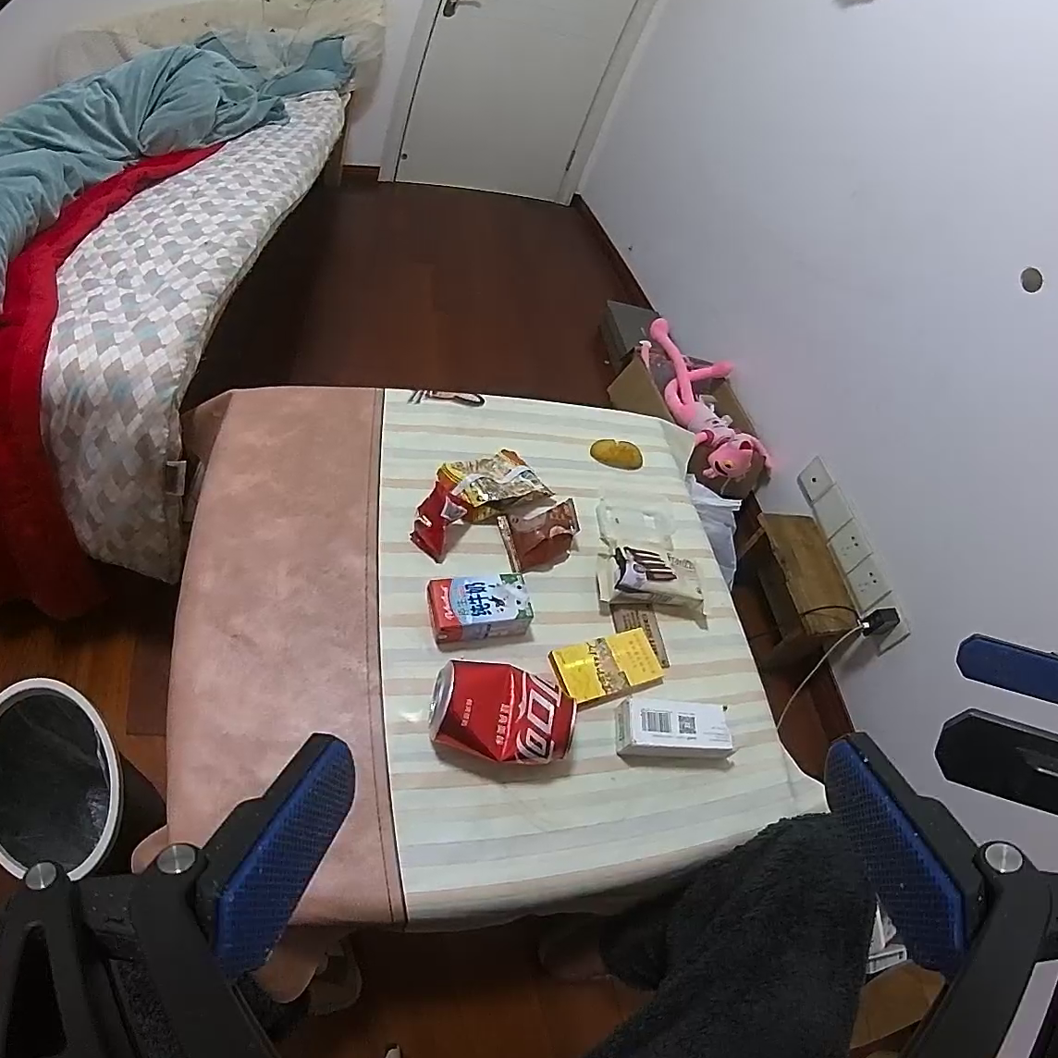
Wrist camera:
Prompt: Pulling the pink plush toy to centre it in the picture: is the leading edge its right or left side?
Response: left

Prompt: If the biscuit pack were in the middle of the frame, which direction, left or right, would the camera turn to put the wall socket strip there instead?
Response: right

